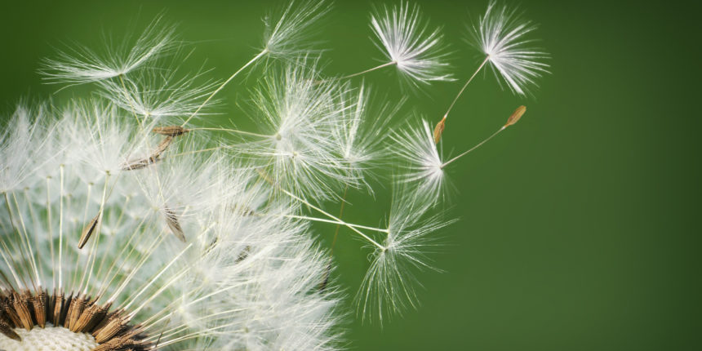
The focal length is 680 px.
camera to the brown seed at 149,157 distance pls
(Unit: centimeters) 4.5
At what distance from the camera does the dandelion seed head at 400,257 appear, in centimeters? 5.4
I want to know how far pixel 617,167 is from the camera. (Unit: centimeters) 5.7
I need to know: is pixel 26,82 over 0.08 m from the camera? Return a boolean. false
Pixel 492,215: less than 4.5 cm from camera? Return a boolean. false
